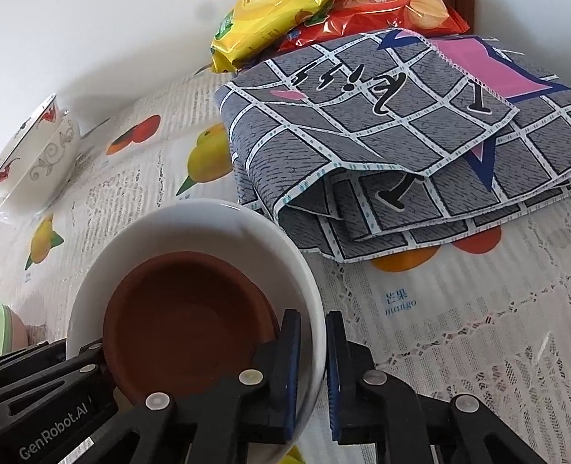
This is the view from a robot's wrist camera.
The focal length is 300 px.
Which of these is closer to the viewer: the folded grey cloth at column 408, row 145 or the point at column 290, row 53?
folded grey cloth at column 408, row 145
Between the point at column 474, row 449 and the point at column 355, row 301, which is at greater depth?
point at column 355, row 301
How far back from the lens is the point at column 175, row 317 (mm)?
122
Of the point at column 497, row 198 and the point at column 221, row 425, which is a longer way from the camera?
point at column 497, row 198
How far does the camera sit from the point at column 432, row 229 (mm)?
144
